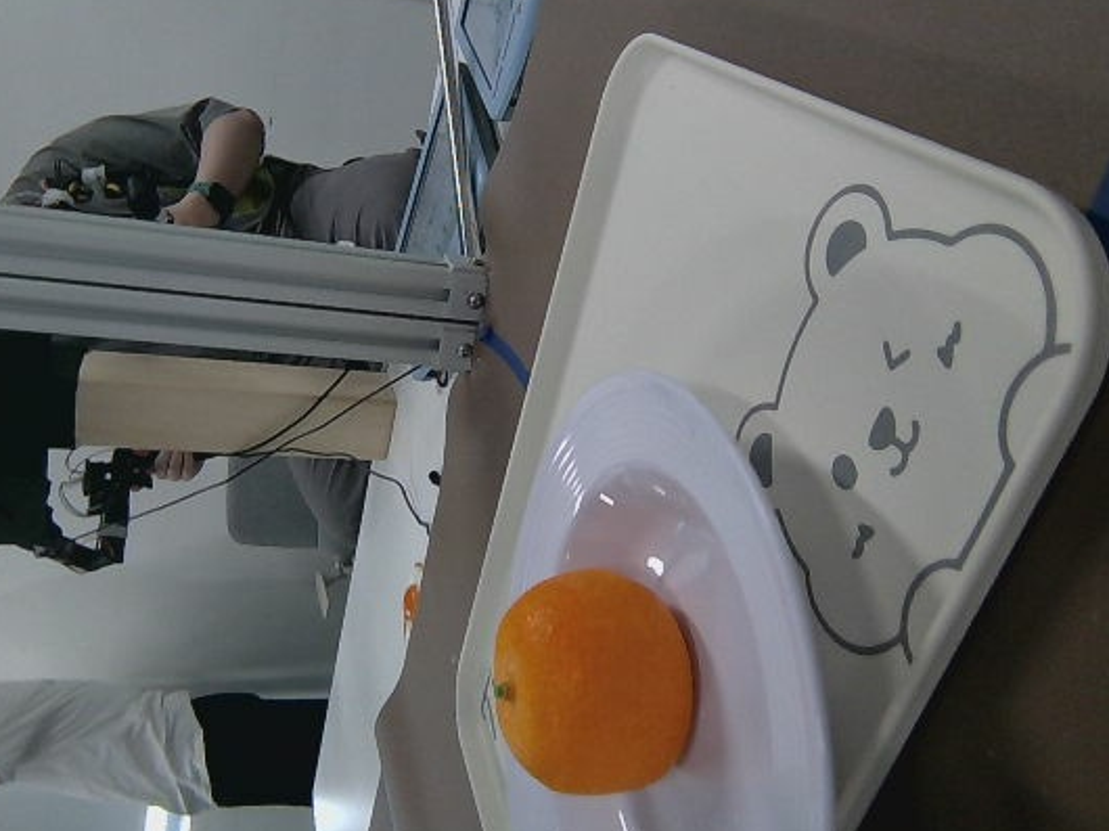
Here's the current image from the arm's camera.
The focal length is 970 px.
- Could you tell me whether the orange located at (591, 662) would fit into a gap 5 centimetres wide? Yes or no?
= no
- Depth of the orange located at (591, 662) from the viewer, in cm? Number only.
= 30.4
